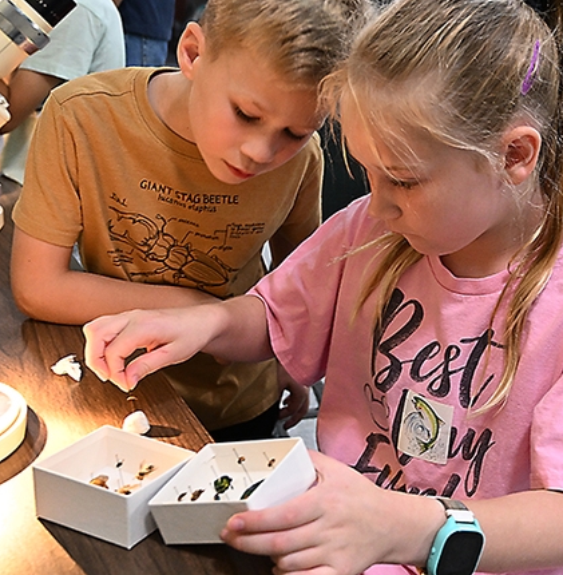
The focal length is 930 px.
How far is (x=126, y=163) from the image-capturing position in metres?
1.31

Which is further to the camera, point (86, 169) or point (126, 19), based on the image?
point (126, 19)

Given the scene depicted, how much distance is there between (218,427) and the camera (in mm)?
1437

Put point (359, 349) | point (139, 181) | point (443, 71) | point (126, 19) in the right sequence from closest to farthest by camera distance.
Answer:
1. point (443, 71)
2. point (359, 349)
3. point (139, 181)
4. point (126, 19)

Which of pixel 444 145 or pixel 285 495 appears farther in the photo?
pixel 444 145

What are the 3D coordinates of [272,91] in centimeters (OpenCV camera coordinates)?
(-1, -23, 111)

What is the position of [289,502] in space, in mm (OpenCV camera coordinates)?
(6, 166, 724)

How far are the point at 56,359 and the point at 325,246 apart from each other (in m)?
0.35

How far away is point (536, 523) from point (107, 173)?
758mm

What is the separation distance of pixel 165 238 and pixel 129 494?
674 millimetres

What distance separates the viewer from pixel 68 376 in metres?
1.01

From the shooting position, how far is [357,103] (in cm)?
95

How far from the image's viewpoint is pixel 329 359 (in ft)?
3.78

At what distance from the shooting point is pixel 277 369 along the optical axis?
149cm

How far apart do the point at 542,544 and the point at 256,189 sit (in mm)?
670

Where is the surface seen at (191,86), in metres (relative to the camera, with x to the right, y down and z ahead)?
(-0.12, -0.27, 1.25)

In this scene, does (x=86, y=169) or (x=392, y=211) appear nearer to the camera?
(x=392, y=211)

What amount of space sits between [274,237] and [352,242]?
348 millimetres

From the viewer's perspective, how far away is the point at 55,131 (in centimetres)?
129

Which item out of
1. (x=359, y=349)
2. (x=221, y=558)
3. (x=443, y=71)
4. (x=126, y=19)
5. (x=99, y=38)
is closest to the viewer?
(x=221, y=558)

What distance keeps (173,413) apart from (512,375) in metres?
0.35

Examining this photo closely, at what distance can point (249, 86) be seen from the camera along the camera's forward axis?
3.69ft

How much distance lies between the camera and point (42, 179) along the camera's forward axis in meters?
1.27
